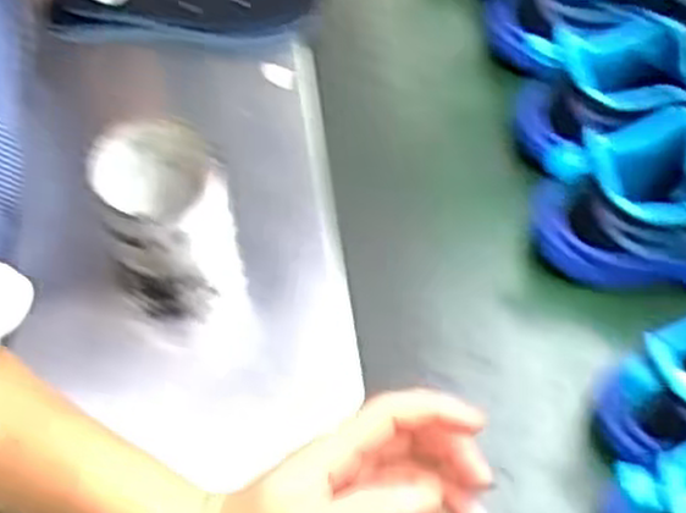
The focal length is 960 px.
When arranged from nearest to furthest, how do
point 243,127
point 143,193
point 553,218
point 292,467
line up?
point 292,467 < point 143,193 < point 553,218 < point 243,127

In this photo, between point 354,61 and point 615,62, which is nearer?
point 615,62

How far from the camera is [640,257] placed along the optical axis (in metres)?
0.677

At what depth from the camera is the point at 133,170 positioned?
63.1 cm

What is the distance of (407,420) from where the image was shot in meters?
0.392

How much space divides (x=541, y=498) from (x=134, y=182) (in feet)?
1.122

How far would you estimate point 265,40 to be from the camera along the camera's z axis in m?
0.797

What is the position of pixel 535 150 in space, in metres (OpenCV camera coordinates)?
(0.149, -0.082, 0.740)

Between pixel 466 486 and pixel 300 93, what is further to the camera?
pixel 300 93

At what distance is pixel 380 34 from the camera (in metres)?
0.846

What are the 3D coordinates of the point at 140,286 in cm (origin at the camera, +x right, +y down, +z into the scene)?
(-13.7, 2.0, 65.0)

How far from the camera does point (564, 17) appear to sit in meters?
0.768

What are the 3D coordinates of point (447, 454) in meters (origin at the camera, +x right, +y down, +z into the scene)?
(0.043, 0.083, 0.400)

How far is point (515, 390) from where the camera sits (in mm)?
671

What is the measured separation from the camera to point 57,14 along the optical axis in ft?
2.648

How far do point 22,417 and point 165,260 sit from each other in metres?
0.223

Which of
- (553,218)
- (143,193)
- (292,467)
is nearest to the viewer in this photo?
(292,467)

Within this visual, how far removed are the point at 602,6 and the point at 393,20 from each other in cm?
18.7

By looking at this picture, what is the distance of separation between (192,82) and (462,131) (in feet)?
0.775

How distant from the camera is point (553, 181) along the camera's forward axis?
0.702 m

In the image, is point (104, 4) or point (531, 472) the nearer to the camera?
point (531, 472)

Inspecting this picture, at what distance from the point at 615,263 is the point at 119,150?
35.6 centimetres

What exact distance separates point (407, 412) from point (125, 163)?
12.54 inches
